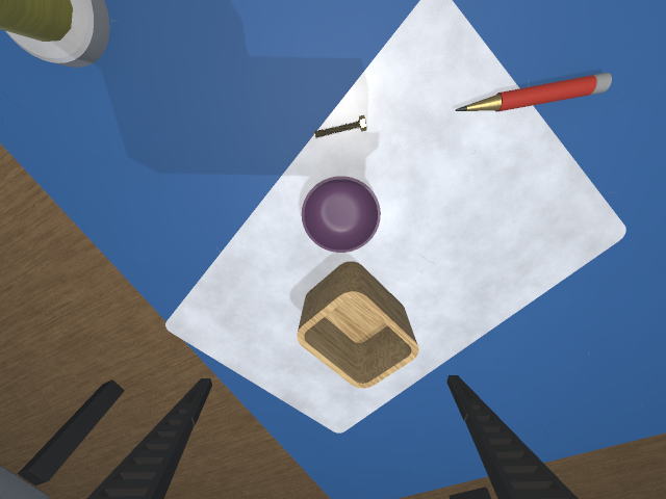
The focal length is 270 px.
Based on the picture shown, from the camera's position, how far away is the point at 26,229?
107.3cm

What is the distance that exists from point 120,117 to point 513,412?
2.176ft

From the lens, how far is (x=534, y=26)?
24.2 centimetres

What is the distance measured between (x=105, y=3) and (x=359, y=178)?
27.9cm

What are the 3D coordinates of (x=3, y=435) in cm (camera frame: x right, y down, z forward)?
(-193.5, 109.1, 160.0)

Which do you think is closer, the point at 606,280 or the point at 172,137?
the point at 172,137

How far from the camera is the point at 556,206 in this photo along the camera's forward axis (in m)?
0.30

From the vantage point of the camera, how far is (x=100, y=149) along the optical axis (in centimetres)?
29.4

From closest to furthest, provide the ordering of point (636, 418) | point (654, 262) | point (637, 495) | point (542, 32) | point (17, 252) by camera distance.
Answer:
point (542, 32) < point (654, 262) < point (636, 418) < point (17, 252) < point (637, 495)

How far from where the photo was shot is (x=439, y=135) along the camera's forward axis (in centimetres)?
27.9

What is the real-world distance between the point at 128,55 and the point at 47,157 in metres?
0.15

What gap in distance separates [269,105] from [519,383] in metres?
0.51

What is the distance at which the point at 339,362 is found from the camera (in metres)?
0.32

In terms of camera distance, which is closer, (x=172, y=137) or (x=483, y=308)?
(x=172, y=137)

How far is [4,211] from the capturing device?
1.05 metres

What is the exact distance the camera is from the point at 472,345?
1.263 feet

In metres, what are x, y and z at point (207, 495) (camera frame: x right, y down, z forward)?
(-0.825, 1.618, 1.791)

